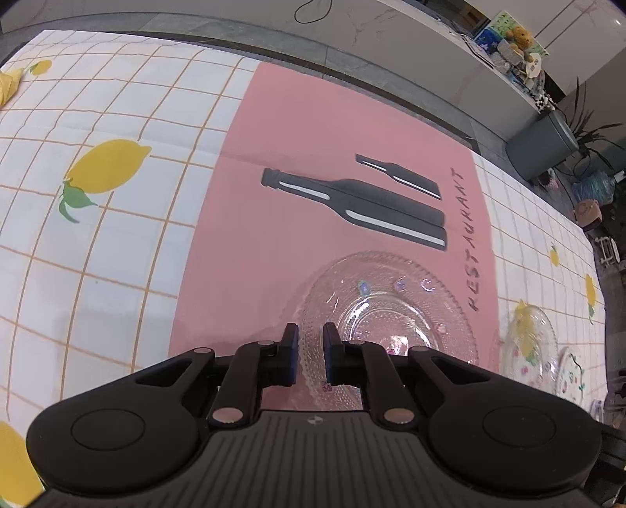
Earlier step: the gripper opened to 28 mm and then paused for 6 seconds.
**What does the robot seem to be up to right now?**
It seems to be reaching for or placing a clear plate on the table.

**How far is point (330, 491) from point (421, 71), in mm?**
It comes to 1400mm.

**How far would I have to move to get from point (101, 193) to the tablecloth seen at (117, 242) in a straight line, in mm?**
roughly 41mm

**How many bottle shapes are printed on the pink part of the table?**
There are two bottle shapes printed on it.

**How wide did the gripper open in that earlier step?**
28 mm

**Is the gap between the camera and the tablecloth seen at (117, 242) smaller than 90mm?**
no

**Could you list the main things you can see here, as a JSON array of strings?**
["black robot gripper", "tablecloth", "pink mat", "clear plates", "grey bin", "potted plant", "teddy bear"]

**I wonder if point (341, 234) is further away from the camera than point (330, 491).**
yes

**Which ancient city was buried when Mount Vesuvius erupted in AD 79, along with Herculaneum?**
Pompeii

